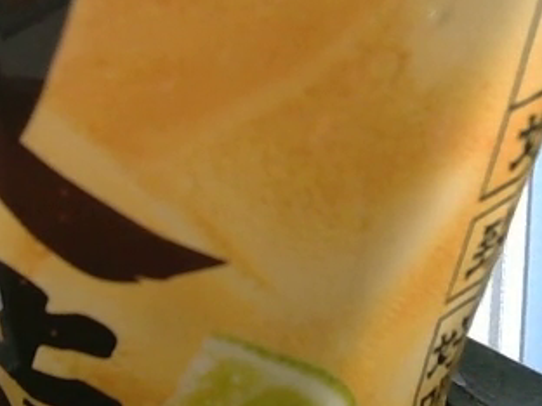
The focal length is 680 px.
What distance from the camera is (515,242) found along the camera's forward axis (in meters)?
0.326

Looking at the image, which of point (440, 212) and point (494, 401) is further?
point (494, 401)

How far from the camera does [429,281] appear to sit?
0.202 feet

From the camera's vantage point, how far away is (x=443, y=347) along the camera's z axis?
71 mm

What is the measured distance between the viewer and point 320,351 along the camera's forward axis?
6.2 cm

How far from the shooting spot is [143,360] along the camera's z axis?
2.40 inches

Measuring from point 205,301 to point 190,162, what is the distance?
13 millimetres

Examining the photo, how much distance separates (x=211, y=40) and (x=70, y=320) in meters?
0.029

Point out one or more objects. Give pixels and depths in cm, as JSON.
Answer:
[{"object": "amber bottle", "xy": [247, 122], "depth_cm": 4.8}]

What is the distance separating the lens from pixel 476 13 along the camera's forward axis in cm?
4.8

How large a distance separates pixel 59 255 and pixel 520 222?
30.3cm

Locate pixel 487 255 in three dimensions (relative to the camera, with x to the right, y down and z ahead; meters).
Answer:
(0.020, 0.005, 0.066)

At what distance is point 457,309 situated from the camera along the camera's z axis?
0.224 ft

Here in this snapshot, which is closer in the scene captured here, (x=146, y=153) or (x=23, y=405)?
(x=146, y=153)

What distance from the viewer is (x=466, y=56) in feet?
0.162

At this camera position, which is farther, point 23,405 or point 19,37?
point 23,405

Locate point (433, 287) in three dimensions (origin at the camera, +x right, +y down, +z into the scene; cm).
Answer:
(1.4, 0.8, 6.2)
